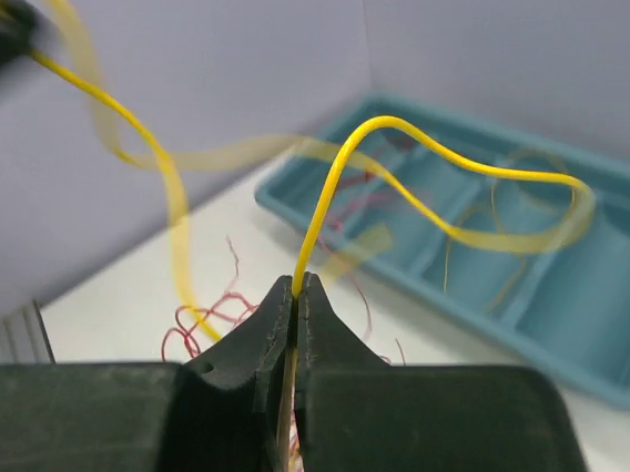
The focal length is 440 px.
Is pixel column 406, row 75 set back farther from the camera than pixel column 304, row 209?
yes

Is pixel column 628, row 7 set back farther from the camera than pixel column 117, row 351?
no

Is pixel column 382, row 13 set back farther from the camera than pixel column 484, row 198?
yes

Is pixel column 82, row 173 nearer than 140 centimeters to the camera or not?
yes

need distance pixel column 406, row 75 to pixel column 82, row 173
~58.1 centimeters

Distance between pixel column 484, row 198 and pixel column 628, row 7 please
~25.3 centimeters

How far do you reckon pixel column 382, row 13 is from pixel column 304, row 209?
~39.2 centimeters

